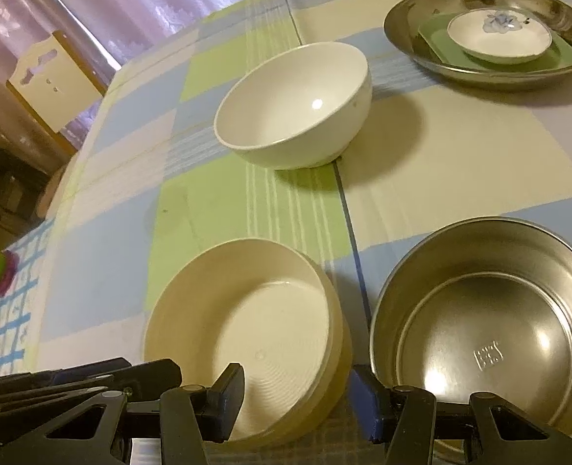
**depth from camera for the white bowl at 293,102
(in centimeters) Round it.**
30 centimeters

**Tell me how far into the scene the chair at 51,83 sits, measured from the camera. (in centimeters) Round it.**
121 centimeters

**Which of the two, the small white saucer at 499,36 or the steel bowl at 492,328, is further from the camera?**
the small white saucer

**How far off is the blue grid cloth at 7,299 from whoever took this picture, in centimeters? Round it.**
102 centimeters

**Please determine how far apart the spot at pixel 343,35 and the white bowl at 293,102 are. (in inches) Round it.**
7 inches

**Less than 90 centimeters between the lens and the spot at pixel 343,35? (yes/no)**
yes

